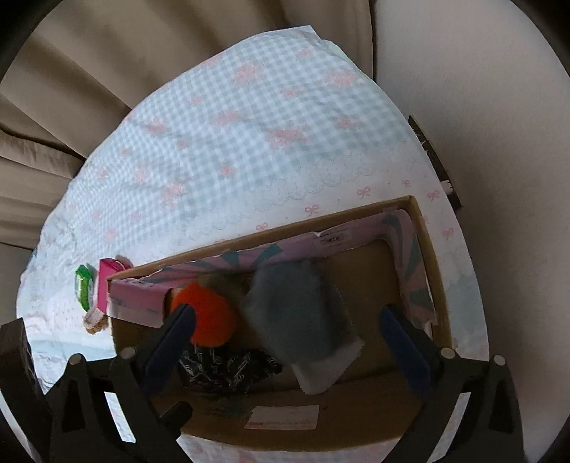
From the camera's viewpoint, the farther of the point at (198, 122) and the point at (396, 72) is the point at (396, 72).
The scene depth at the point at (428, 152) is 36.5 centimetres.
The vector from the point at (283, 311) to the point at (428, 152) has a length of 44.3 centimetres.
